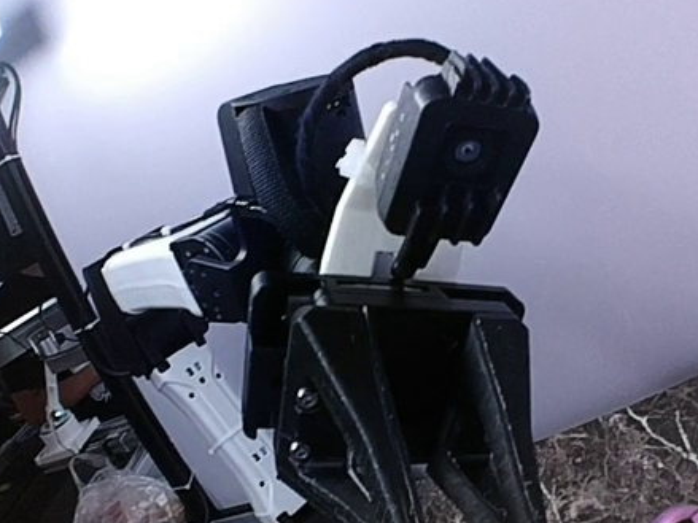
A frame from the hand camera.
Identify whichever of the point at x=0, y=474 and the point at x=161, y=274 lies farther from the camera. the point at x=0, y=474
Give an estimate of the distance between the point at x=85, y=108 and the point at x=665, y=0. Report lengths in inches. 29 in
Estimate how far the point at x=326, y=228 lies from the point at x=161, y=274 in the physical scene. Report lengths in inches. 8 in
